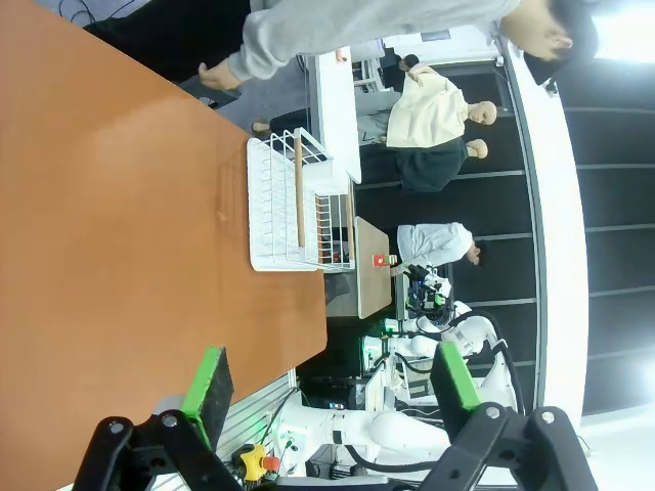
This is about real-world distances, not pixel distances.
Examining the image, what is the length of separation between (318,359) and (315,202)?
116.8cm

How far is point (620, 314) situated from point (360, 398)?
3049 mm

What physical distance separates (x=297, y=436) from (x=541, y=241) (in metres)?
3.27

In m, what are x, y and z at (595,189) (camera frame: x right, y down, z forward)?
(2.806, -0.642, 3.142)

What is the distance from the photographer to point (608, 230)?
121.61 inches

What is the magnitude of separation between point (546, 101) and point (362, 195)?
2.30 m

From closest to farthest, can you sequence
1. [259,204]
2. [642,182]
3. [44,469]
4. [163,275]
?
[44,469] < [163,275] < [259,204] < [642,182]

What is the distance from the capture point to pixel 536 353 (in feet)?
10.98

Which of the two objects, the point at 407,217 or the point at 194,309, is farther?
the point at 407,217

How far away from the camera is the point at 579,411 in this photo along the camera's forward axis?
3024 millimetres

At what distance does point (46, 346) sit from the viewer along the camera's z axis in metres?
0.31

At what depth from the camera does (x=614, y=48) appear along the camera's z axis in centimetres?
288.9

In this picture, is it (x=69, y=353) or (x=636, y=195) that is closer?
(x=69, y=353)

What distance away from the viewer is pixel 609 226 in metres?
3.08

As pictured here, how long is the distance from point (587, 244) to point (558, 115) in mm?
1400

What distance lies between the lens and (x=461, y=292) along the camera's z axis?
365.3 centimetres

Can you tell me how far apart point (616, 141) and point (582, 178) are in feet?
2.23

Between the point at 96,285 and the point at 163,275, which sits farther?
the point at 163,275

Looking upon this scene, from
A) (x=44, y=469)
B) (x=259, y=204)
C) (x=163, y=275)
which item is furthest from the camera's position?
(x=259, y=204)

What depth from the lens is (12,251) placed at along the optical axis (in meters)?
0.28

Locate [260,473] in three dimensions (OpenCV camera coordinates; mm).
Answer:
(-163, 543, 786)

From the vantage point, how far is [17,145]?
28.2 centimetres

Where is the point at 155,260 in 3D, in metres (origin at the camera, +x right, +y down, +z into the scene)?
(-0.255, 0.014, 0.509)
